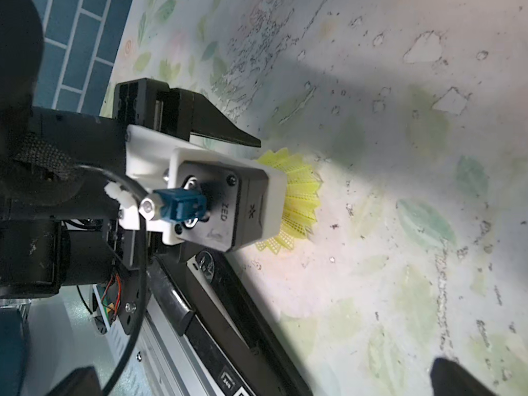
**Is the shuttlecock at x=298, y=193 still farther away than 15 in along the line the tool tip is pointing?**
Nope.

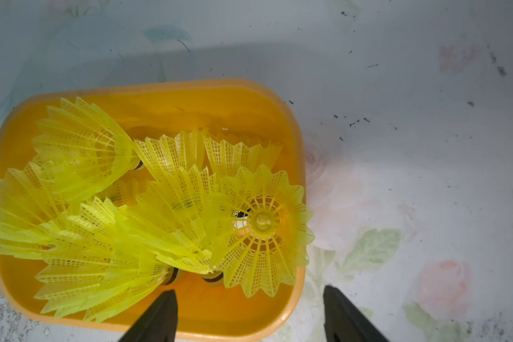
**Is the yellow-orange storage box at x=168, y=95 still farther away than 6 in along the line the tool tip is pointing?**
Nope.

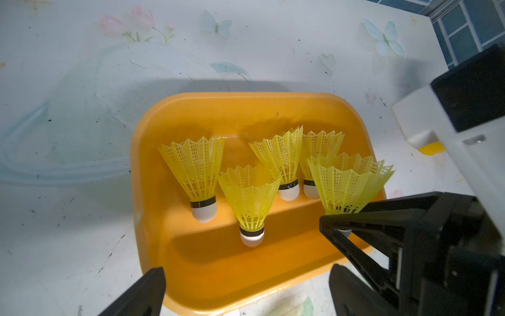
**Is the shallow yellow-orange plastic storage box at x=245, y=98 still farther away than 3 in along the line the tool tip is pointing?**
Yep.

